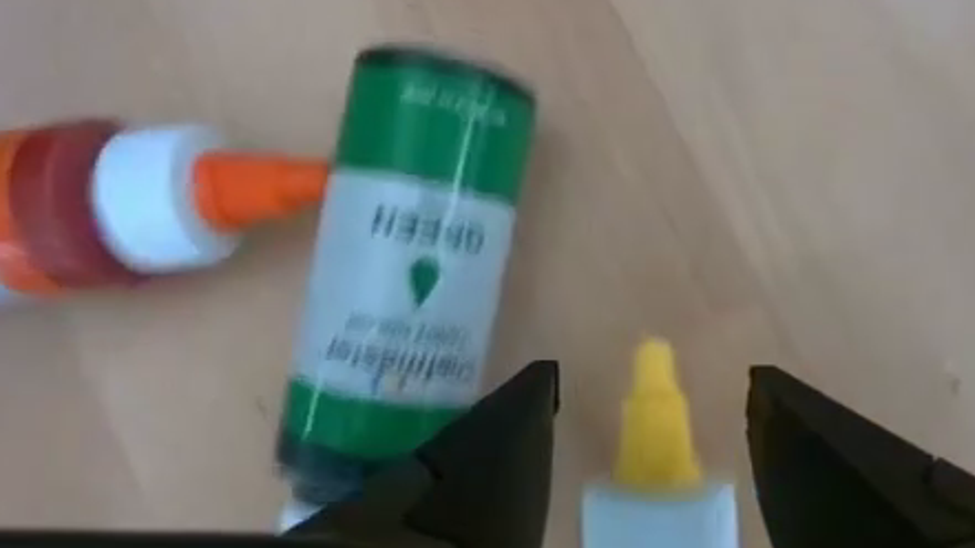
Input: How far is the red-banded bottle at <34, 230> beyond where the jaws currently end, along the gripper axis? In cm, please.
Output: roughly 2.5 cm
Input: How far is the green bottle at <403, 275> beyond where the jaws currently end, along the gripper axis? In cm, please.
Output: roughly 1.6 cm
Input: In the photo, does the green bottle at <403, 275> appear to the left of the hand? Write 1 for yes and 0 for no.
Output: 1
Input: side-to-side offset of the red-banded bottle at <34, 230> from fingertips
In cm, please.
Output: left by 10.9 cm
